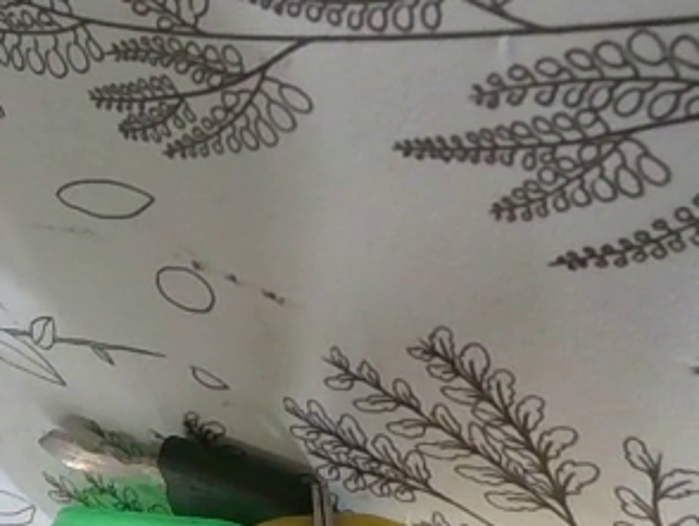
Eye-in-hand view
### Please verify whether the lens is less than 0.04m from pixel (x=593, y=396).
nope

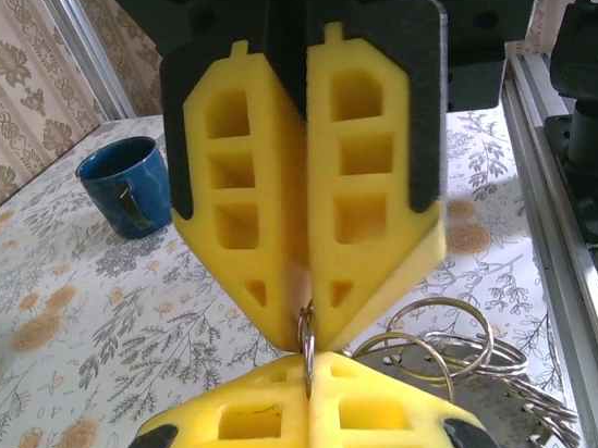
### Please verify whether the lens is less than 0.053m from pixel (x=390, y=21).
nope

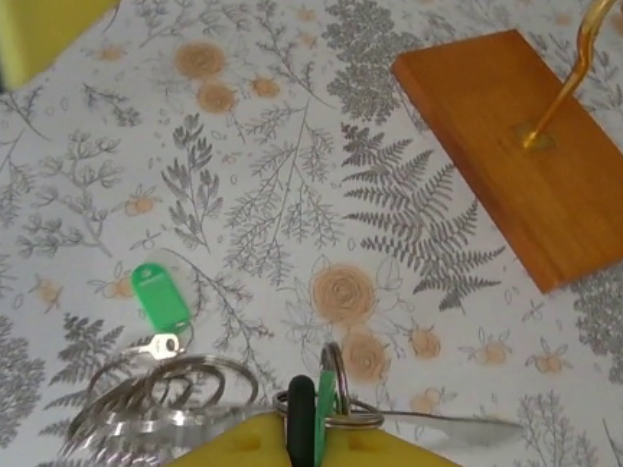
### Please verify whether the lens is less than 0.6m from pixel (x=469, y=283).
yep

